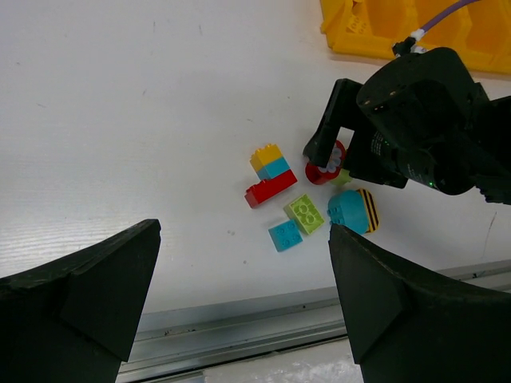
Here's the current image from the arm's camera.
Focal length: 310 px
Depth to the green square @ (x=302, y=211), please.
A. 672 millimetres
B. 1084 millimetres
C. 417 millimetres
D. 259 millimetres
C. 417 millimetres

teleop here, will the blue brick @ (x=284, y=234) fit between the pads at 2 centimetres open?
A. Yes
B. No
B. No

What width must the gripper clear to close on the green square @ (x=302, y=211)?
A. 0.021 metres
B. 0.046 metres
B. 0.046 metres

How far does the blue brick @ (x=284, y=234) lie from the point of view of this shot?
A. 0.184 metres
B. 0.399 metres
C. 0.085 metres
B. 0.399 metres

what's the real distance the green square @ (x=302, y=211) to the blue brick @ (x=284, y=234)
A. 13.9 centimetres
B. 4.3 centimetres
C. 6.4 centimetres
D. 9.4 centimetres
B. 4.3 centimetres

